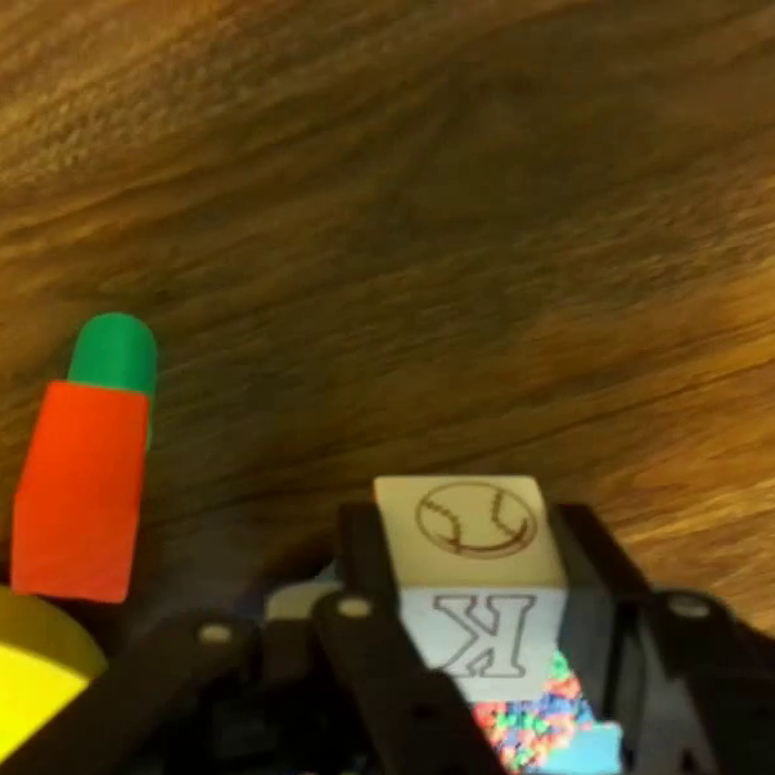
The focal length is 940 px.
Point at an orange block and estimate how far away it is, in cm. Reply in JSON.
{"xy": [84, 494], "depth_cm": 23.0}
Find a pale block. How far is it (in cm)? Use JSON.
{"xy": [476, 580], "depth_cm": 15.2}
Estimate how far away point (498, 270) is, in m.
0.328
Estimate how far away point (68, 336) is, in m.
0.330
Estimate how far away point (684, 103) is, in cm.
30.2
